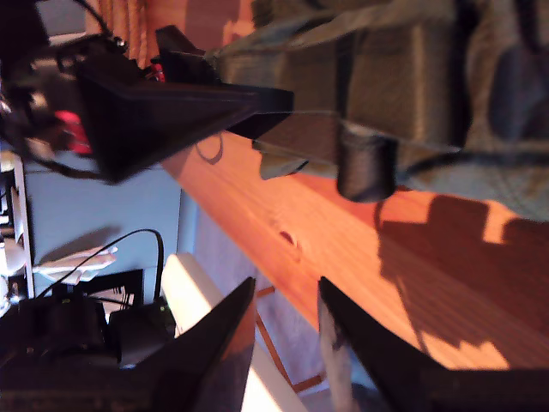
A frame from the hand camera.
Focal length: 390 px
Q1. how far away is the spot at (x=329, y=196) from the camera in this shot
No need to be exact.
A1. 23 centimeters

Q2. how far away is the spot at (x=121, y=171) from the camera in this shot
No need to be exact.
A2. 20 centimeters

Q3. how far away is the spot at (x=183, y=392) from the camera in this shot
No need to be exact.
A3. 6 centimeters

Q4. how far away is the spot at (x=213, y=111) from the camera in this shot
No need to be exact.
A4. 21 centimeters

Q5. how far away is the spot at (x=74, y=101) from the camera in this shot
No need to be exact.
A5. 18 centimeters

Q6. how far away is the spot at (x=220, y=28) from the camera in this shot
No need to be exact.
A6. 34 centimeters

